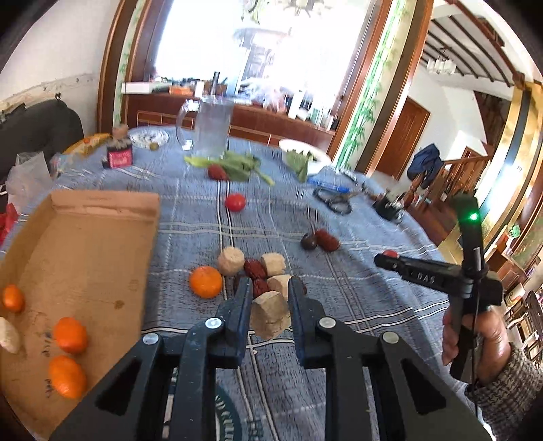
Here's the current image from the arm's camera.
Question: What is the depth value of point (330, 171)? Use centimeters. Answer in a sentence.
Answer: Point (330, 171) appears at a camera distance of 60.1 cm.

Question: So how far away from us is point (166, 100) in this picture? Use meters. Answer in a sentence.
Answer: Point (166, 100) has a depth from the camera of 0.794 m.

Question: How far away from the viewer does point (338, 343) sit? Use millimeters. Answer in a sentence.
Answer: Along the camera's viewing axis, point (338, 343) is 63 mm out.

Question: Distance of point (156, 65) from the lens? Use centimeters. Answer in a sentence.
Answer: From where the picture was taken, point (156, 65) is about 84.5 cm away.

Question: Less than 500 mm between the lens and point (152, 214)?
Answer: Yes

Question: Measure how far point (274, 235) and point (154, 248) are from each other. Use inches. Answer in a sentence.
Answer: Point (154, 248) lies at a distance from point (274, 235) of about 6.5 in.

